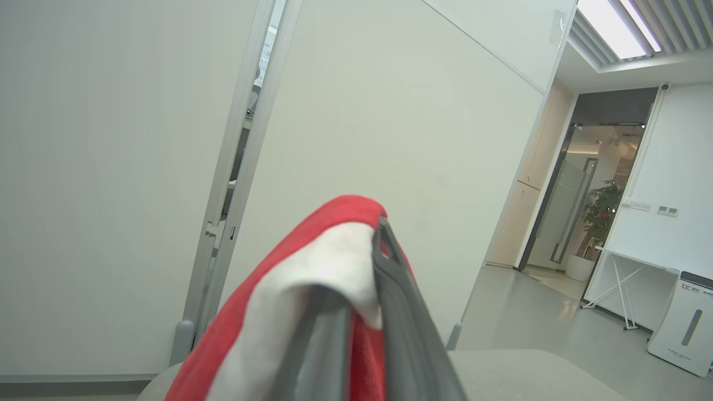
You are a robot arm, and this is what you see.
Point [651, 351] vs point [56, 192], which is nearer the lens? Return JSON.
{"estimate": "point [56, 192]"}
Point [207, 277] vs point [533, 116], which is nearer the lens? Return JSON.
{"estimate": "point [207, 277]"}
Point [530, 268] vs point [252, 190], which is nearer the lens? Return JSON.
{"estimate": "point [252, 190]"}
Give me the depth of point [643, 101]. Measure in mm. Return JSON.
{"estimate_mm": 2766}
